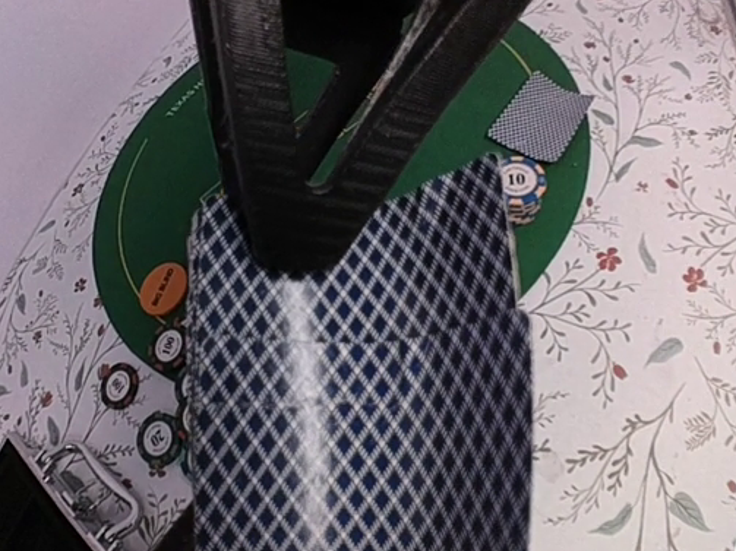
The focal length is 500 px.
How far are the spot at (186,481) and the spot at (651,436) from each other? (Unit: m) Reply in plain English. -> The distance is about 0.303 meters.
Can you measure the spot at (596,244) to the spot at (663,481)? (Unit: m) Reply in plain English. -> Estimated: 0.162 meters.
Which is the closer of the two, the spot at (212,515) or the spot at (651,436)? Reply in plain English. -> The spot at (212,515) is closer.
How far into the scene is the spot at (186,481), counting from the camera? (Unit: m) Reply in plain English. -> Approximately 0.312 meters.
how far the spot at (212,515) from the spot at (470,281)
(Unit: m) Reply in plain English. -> They're about 0.057 meters apart.
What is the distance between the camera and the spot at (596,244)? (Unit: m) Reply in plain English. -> Its depth is about 0.319 meters.
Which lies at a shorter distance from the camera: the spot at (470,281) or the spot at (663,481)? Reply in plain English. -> Pretty sure it's the spot at (470,281).
